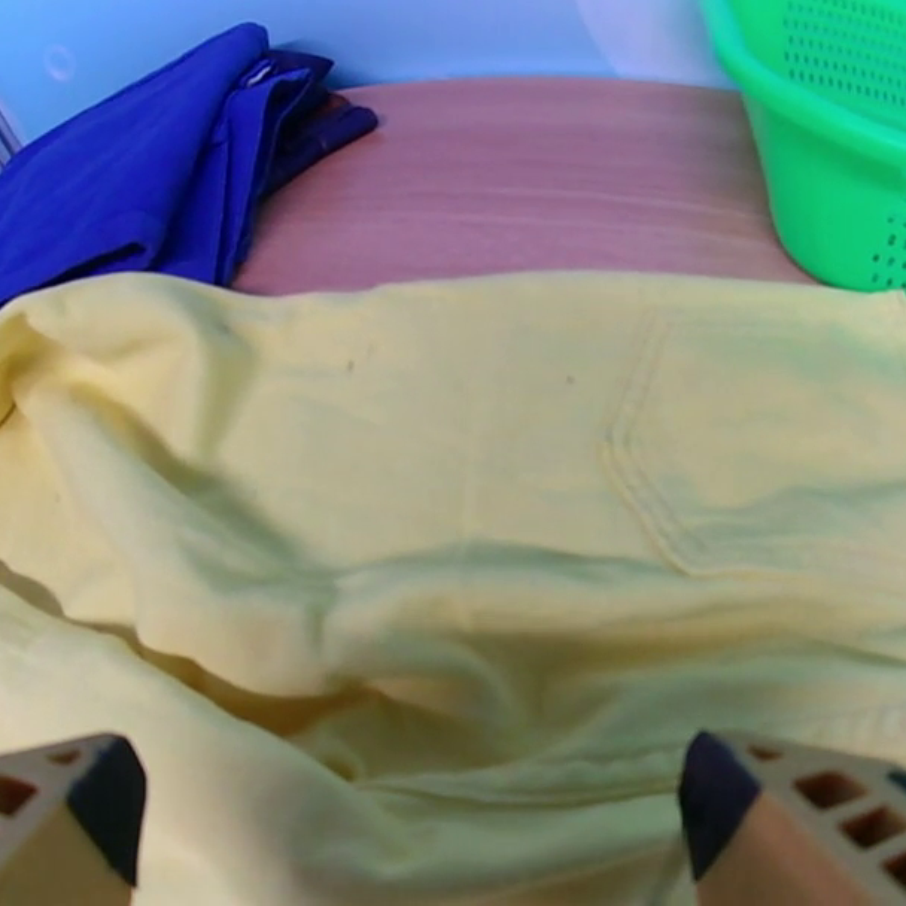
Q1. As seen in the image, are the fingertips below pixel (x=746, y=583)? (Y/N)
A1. Y

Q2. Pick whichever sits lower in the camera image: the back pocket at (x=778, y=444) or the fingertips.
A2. the fingertips

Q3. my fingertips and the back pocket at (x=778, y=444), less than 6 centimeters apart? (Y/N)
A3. N

